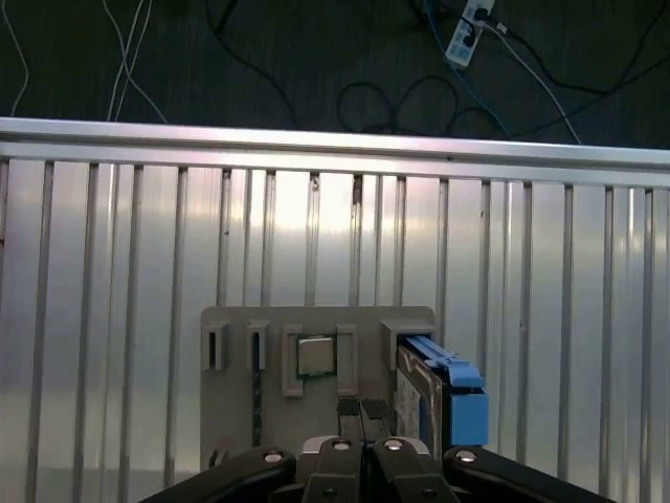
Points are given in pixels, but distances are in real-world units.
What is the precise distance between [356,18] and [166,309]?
3.836 feet

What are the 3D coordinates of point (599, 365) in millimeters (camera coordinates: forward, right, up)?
(383, 248, -100)

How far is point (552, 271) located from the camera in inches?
15.15

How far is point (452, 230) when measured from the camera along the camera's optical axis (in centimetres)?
38.3

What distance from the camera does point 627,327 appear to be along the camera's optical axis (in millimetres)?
387

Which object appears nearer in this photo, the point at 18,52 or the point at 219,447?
the point at 219,447

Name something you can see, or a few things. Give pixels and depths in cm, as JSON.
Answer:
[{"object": "processor chip", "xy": [314, 355], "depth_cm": 35.7}, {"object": "grey holder", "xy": [236, 418], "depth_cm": 36.2}, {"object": "disk", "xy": [444, 389], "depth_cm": 22.2}]

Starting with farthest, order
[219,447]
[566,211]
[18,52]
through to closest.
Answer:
1. [18,52]
2. [566,211]
3. [219,447]

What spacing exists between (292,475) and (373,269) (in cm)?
27.6

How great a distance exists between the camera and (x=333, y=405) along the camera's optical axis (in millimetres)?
365

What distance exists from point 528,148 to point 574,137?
1066mm

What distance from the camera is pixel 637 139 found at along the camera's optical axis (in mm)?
1266

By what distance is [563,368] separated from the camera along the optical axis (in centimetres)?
38.4

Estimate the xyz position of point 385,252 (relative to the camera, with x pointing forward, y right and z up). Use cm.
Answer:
(37.9, 4.8, 0.5)

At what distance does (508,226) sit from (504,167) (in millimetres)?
56

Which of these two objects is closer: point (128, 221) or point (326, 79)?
point (128, 221)

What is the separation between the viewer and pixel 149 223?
0.372 metres

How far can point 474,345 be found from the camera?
0.379 m
